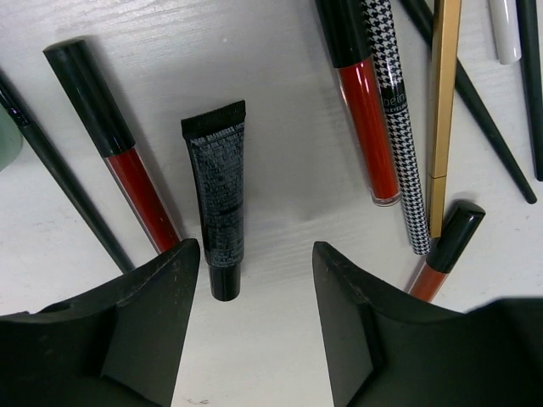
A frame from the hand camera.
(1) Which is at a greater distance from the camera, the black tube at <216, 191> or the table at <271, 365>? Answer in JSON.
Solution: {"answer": "table"}
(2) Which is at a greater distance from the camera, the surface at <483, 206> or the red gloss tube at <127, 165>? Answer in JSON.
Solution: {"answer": "surface at <483, 206>"}
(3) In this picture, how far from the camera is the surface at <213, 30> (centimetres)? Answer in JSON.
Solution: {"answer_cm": 11.2}
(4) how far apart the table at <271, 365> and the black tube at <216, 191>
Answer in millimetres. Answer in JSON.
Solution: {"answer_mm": 161}
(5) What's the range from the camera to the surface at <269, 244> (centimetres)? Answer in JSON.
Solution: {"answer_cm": 16.9}
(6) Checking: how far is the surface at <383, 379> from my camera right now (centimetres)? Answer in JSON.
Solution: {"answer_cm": 6.5}
